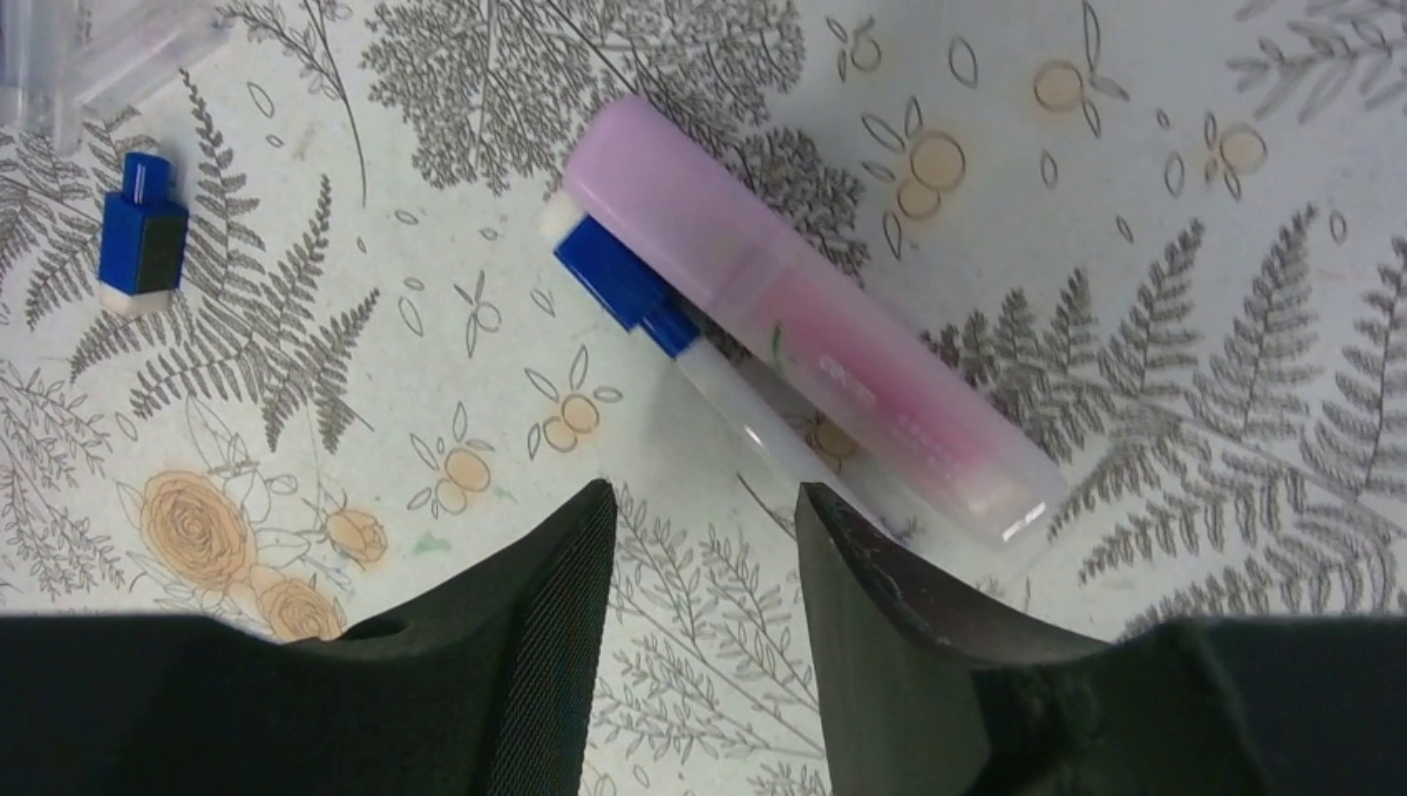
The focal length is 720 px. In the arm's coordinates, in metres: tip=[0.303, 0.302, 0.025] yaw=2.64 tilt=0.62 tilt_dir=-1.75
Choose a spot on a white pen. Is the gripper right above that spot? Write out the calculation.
White pen: pixel (603, 264)
Going straight down, the gripper lands at: (726, 460)
Gap right in the picture ≈ -0.022 m
Gap up in the picture ≈ 0.047 m
Picture right, in the arm's axes = (cos(yaw), sin(yaw)) = (cos(2.64), sin(2.64)) = (-0.877, 0.481)
Picture up, in the arm's axes = (-sin(yaw), cos(yaw)) = (-0.481, -0.877)
Move = gap right × picture right + gap up × picture up = -0.022 × (-0.877, 0.481) + 0.047 × (-0.481, -0.877) = (-0.003, -0.052) m
Goal = tip + move = (0.303, 0.302) + (-0.003, -0.052) = (0.300, 0.250) m
Distance to move = √((-0.003)² + (-0.052)²) = 0.052 m
Lined up (within 0.02 m)? 0.052 ≥ 0.02, so no
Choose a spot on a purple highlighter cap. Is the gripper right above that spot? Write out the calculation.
Purple highlighter cap: pixel (647, 183)
Going straight down, the gripper lands at: (726, 460)
Gap right in the picture ≈ -0.010 m
Gap up in the picture ≈ 0.063 m
Picture right, in the arm's axes = (cos(yaw), sin(yaw)) = (cos(2.64), sin(2.64)) = (-0.877, 0.481)
Picture up, in the arm's axes = (-sin(yaw), cos(yaw)) = (-0.481, -0.877)
Move = gap right × picture right + gap up × picture up = -0.010 × (-0.877, 0.481) + 0.063 × (-0.481, -0.877) = (-0.022, -0.060) m
Goal = tip + move = (0.303, 0.302) + (-0.022, -0.060) = (0.281, 0.242) m
Distance to move = √((-0.022)² + (-0.060)²) = 0.064 m
Lined up (within 0.02 m)? 0.064 ≥ 0.02, so no
